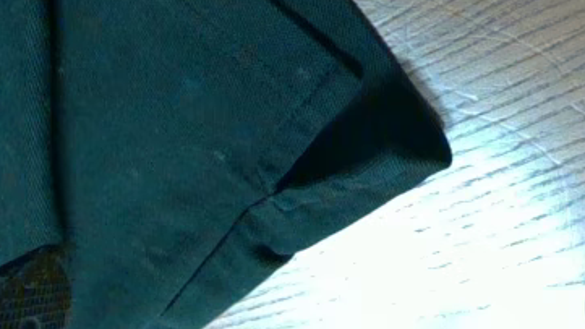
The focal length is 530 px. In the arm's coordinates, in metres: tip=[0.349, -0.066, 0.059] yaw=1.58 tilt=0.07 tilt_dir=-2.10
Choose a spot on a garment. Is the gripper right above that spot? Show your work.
Garment: pixel (143, 104)
Where the gripper would land: (343, 141)
Error right in the picture ≈ -0.062 m
Error up in the picture ≈ 0.005 m
Picture right, in the arm's axes = (cos(yaw), sin(yaw)) = (cos(1.58), sin(1.58)) = (-0.009, 1.000)
Picture up, in the arm's axes = (-sin(yaw), cos(yaw)) = (-1.000, -0.009)
Move = error right · picture right + error up · picture up = -0.062 · (-0.009, 1.000) + 0.005 · (-1.000, -0.009) = (-0.004, -0.062) m
New position = tip + move = (0.349, -0.066) + (-0.004, -0.062) = (0.345, -0.128) m
Length of the move = √((-0.004)² + (-0.062)²) = 0.062 m
Lined up (within 0.02 m)? 0.062 ≥ 0.02, so no
